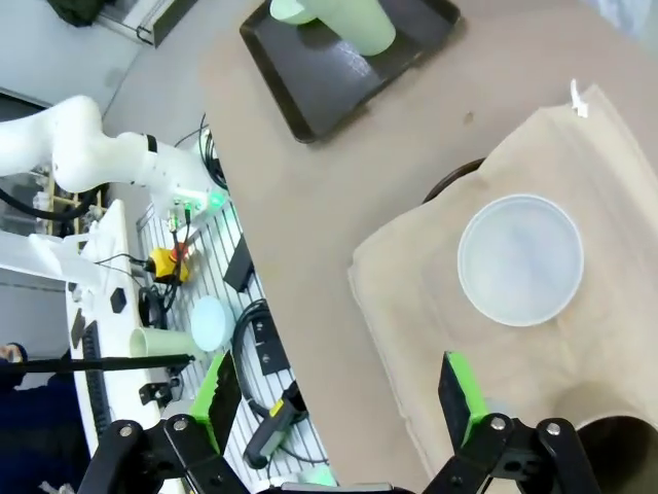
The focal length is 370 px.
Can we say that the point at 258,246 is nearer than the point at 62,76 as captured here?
Yes

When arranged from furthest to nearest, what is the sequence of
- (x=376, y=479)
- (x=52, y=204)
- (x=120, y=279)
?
(x=52, y=204)
(x=120, y=279)
(x=376, y=479)

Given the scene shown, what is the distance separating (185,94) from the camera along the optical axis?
2.455 metres

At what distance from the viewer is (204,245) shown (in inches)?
33.22

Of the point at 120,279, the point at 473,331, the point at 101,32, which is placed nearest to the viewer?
the point at 473,331

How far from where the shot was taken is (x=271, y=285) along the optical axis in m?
0.517

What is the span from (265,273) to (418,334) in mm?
247

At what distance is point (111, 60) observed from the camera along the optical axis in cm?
317.2

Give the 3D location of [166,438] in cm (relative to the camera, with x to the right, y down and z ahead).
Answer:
(-4.6, 5.1, 8.8)

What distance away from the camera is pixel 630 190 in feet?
0.888

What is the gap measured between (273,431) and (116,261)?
0.704 meters

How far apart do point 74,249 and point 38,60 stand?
336.6cm

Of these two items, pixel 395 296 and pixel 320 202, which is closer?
pixel 395 296

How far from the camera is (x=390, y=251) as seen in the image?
0.398 meters

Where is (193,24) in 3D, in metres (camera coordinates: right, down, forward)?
(-1.222, -2.018, 2.665)

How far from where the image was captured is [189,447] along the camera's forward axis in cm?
8.3

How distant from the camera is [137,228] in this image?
1.049 metres

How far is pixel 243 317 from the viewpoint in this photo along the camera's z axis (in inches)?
28.21

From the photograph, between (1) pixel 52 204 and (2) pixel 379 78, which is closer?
(2) pixel 379 78

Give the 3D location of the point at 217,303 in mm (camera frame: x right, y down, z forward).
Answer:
(-232, 95, 718)

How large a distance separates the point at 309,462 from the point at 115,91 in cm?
437.9

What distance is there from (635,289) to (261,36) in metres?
0.705

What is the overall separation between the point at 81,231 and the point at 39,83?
192.0cm
